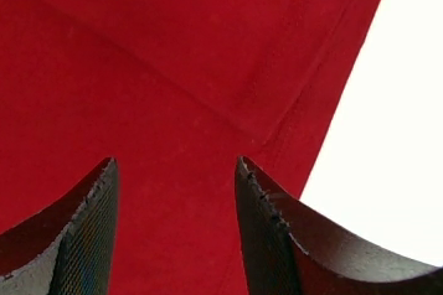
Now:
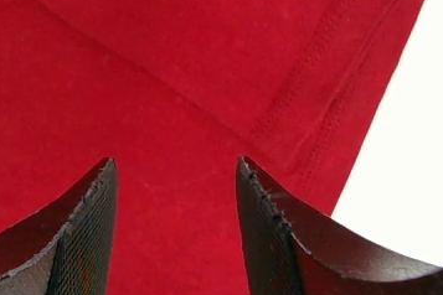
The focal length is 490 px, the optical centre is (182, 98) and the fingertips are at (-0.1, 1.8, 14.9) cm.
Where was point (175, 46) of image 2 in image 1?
[148, 21]
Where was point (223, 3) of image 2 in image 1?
out of view
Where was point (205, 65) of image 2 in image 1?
[179, 40]
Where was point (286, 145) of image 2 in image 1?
[263, 122]
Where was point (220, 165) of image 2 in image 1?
[188, 143]
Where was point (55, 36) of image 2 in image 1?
[22, 10]
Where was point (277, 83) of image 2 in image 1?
[253, 58]
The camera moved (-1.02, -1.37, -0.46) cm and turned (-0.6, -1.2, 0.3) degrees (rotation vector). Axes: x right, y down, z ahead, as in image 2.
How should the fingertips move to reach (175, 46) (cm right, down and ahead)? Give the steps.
In image 1: (148, 21)
Lens distortion: small
With the camera's turn undone = (148, 21) rotated by (0.6, 1.2, -0.3) degrees = (158, 16)
Shift in y = 16 - 46 = -30 px
Pixels from centre = 16 - 98 = -82 px
Depth = (focal length · move down - pixels from centre · move ahead) / shift = (490 · (-1.37) - (-82) · (-0.46)) / (-30) = (-671.3 - 37.72) / (-30) = -709.02 / (-30) = 23.6 cm
Right of the camera = (x - centre x) · depth / focal length = (175 - 182) · 23.6 / 490 = -0.3 cm
Down from the camera = (y - centre y) · depth / focal length = (46 - 98) · 23.6 / 490 = -2.5 cm
Offset = (right, down, depth) - fingertips = (-0.3, -2.5, 23.6) - (-0.1, 1.8, 14.9) = (-0.2, -4.3, 8.7) cm
Would the fingertips close on that exact spot? no
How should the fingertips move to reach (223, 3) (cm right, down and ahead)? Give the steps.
In image 1: out of view, so can't triangulate
Depth ≈ 22.5 cm
Right of the camera = (x - centre x) · depth / focal length = (223 - 182) · 22.5 / 490 = 1.9 cm
Down from the camera = (y - centre y) · depth / focal length = (3 - 98) · 22.5 / 490 = -4.4 cm
Offset = (right, down, depth) - fingertips = (1.9, -4.4, 22.5) - (-0.1, 1.8, 14.9) = (2.0, -6.2, 7.6) cm
Would the fingertips close on that exact spot? no
